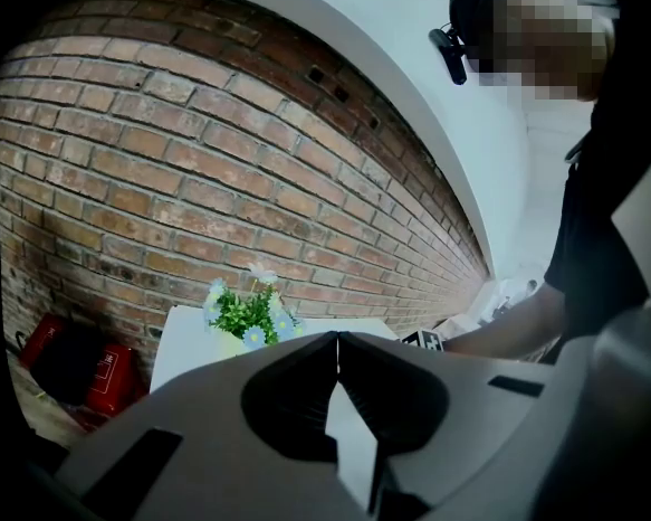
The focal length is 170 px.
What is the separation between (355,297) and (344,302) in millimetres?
51

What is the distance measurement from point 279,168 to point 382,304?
69.4cm

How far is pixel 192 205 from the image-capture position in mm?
289

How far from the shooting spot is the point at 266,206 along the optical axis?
36.0 cm

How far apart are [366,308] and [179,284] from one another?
0.666 meters

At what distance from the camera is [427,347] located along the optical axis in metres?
0.272

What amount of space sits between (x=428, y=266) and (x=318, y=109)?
2.824 ft

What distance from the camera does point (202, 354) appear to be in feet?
0.975

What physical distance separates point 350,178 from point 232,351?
1.723 ft

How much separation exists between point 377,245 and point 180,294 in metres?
0.609

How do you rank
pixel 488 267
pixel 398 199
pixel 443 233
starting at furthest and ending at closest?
pixel 488 267
pixel 443 233
pixel 398 199

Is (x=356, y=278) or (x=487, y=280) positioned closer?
(x=356, y=278)

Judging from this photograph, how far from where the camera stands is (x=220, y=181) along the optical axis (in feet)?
0.970

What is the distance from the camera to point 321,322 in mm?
579

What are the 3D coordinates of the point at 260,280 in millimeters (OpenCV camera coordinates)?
(-129, 40, 325)

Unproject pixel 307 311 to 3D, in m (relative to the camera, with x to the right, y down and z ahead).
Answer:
(-0.061, 0.172, 0.558)

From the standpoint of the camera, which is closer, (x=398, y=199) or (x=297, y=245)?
(x=297, y=245)

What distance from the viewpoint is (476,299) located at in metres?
2.143

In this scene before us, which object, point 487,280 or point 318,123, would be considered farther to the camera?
point 487,280

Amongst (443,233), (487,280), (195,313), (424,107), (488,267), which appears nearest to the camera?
(424,107)

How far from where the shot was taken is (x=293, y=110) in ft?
0.933

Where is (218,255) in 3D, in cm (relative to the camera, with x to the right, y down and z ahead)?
(-25.1, -0.9, 35.8)

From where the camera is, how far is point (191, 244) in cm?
32.0
